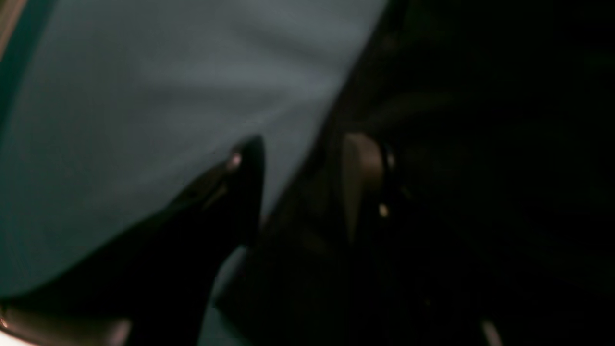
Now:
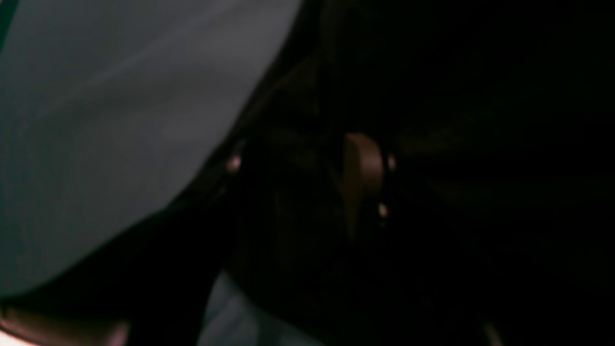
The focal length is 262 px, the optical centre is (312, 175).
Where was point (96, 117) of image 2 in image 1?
[118, 220]
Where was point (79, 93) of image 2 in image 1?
[99, 199]
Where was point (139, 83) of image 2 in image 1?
[163, 190]
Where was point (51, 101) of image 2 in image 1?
[68, 206]
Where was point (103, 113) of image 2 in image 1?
[125, 217]
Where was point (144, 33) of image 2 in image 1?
[167, 148]
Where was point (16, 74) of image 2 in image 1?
[27, 181]
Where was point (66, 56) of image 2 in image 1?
[85, 166]
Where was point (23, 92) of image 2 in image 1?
[35, 198]
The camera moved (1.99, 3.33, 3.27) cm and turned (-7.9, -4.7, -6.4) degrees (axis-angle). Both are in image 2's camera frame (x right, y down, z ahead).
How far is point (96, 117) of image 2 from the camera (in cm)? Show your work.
Same point in image 1: (118, 220)
Lens distortion: small
Without the rotation = (118, 220) rotated by (7.9, 4.7, 6.4) degrees = (149, 163)
Disparity in x = 149 - 96 = 53 px
Pixels from centre = 149 - 312 = -163 px
Depth = (focal length · move right - pixels from centre · move ahead) / disparity = (262 · 1.99 - (-163) · 3.27) / 53 = (521.38 - (-533.01)) / 53 = 1054.39 / 53 = 19.9 cm
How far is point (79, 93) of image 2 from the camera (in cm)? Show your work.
Same point in image 1: (99, 199)
Lens distortion: small
Without the rotation = (99, 199) rotated by (7.9, 4.7, 6.4) degrees = (133, 141)
Disparity in x = 133 - 79 = 54 px
Pixels from centre = 133 - 312 = -179 px
Depth = (focal length · move right - pixels from centre · move ahead) / disparity = (262 · 1.99 - (-179) · 3.27) / 54 = (521.38 - (-585.33)) / 54 = 1106.71 / 54 = 20.5 cm
